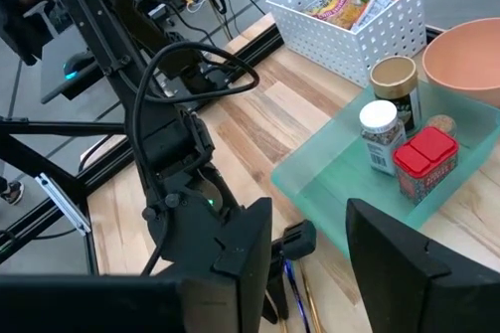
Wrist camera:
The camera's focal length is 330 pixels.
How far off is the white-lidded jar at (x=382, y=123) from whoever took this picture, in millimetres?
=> 389 mm
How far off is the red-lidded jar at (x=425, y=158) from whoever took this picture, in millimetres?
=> 367 mm
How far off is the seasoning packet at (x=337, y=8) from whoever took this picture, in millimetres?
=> 619 mm
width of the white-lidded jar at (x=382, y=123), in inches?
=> 2.0 in
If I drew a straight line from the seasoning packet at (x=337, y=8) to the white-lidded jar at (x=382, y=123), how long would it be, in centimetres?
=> 33.5 cm
